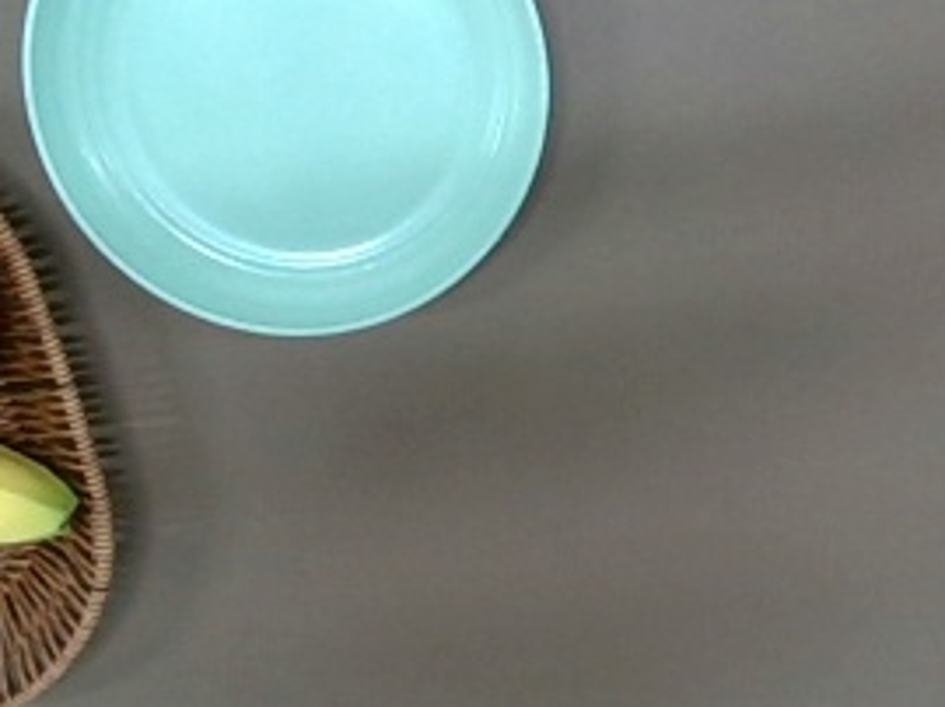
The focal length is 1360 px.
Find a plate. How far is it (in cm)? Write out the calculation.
Position in the image: (281, 50)
Edges: (26, 75), (547, 75)
Apparent span = 547 − 26 = 521 px
True span ≈ 19.7 cm
Distance = focal length × true span / apparent span = 1360 × 19.7 / 521 = 51.4 cm
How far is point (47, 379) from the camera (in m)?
0.546
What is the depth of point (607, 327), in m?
0.568
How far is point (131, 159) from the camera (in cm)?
53.5
